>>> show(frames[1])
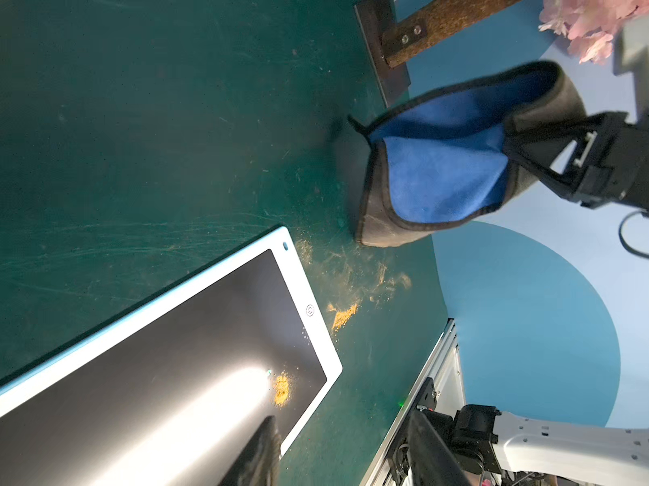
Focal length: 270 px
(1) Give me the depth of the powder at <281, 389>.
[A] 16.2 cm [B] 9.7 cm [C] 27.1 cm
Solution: C
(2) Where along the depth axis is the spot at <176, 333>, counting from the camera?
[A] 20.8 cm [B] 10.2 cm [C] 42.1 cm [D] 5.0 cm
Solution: A
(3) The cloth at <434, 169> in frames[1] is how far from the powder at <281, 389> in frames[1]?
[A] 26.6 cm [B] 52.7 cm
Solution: A
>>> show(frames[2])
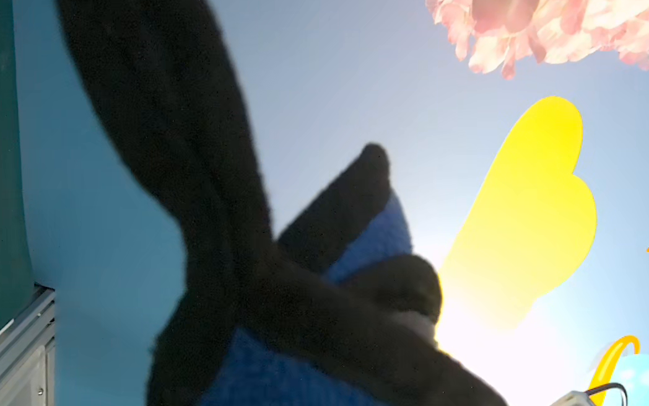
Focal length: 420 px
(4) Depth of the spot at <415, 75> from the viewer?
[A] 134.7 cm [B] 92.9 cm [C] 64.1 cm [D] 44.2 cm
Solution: D
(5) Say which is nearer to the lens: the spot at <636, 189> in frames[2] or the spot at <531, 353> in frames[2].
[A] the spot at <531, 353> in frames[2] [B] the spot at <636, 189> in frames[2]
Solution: B
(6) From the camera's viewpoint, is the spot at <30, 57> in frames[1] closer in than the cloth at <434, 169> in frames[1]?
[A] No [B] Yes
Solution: B
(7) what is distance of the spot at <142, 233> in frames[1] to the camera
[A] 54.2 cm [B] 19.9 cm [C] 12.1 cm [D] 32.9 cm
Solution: B
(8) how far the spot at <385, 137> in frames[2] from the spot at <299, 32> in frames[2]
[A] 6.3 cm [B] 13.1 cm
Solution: B
